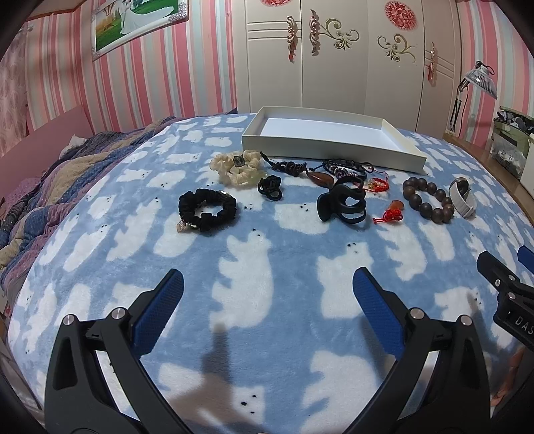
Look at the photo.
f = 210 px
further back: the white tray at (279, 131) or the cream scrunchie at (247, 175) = the white tray
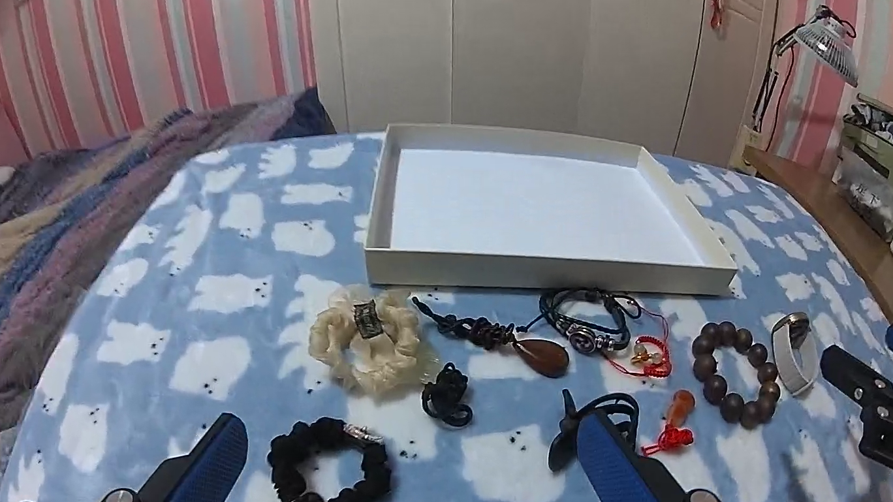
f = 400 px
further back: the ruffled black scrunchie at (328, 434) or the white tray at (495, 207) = the white tray
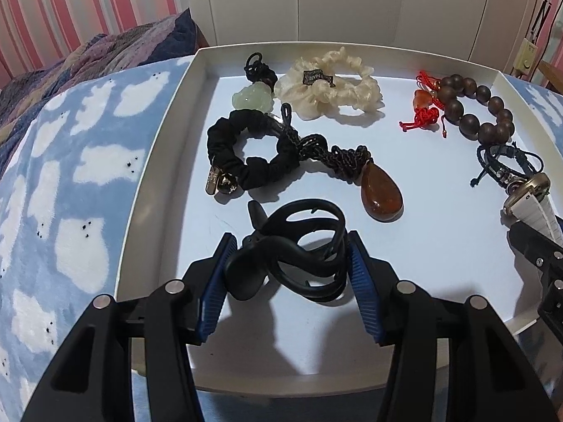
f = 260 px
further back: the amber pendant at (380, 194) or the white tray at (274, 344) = the amber pendant
